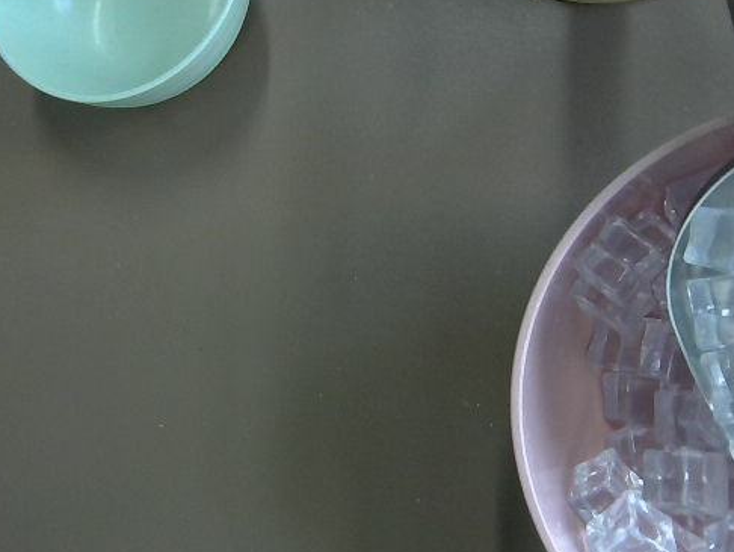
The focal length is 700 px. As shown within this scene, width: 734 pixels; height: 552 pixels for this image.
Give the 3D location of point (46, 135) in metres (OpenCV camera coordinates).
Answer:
(-0.178, -0.078, 0.383)

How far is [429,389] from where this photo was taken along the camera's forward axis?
0.335 meters

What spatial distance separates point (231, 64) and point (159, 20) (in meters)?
0.046

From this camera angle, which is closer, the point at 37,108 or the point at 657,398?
the point at 657,398

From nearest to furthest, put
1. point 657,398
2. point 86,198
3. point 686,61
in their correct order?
point 657,398 < point 686,61 < point 86,198

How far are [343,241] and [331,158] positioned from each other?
0.043 m

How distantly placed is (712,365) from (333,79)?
8.72 inches

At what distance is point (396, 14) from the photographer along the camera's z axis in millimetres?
353

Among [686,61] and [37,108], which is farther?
[37,108]

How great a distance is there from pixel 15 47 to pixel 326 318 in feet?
0.657

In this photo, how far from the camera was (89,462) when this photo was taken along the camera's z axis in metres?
0.362

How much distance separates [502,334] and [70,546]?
247 mm

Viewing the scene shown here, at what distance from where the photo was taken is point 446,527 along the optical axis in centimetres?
32.8

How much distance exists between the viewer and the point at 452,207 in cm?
34.0

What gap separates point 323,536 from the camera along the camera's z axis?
0.338m

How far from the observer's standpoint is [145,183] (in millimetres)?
370

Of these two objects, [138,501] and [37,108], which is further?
[37,108]

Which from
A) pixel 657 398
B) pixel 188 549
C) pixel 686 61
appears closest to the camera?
pixel 657 398

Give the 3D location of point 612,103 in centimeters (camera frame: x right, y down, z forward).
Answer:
(11.5, -8.1, 33.0)

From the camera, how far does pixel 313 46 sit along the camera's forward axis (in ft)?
1.178

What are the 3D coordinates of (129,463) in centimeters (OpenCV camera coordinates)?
(-12.3, 9.7, 35.8)

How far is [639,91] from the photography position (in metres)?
0.328

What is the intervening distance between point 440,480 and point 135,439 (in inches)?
6.19
